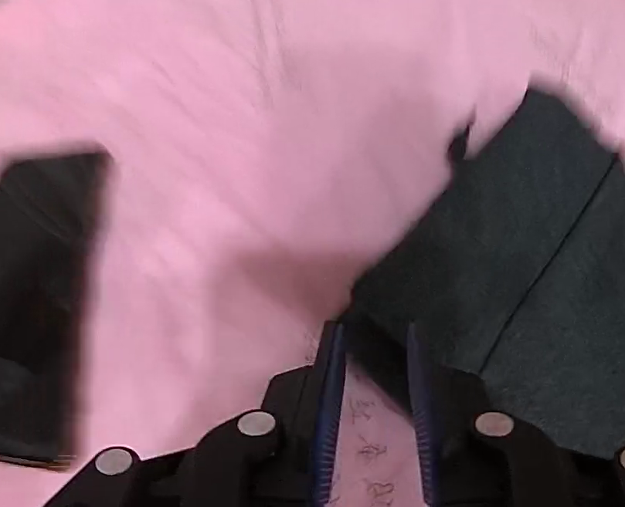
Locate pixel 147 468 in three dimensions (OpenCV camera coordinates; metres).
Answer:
(-0.030, 0.038, 0.074)

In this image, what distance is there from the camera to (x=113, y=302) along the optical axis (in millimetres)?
215

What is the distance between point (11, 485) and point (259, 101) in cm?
25.3

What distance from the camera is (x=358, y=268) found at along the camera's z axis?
8.78 inches

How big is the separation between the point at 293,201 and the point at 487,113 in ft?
0.46

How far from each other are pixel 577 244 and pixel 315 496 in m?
0.17

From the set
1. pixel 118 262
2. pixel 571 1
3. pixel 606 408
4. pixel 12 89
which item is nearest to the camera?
pixel 606 408

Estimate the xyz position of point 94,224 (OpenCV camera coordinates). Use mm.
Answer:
(-117, -13, 236)

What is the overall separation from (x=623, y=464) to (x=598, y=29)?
16.21 inches

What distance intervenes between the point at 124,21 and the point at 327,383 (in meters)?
0.35

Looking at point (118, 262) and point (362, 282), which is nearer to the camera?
point (362, 282)

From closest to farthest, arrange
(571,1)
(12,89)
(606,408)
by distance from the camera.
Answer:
(606,408)
(12,89)
(571,1)

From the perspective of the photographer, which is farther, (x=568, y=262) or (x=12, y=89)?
(x=12, y=89)

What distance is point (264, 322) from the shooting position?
0.689ft

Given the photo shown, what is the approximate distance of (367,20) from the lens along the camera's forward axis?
32.1 centimetres

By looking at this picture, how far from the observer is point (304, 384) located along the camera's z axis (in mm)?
98

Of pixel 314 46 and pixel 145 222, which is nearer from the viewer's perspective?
pixel 145 222

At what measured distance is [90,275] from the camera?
22.1 cm

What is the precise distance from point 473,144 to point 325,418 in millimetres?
219

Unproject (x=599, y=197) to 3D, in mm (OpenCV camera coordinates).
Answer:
(133, -25, 192)

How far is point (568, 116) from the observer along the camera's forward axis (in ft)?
0.65

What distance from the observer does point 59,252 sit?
0.729 ft

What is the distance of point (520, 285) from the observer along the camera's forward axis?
0.18m
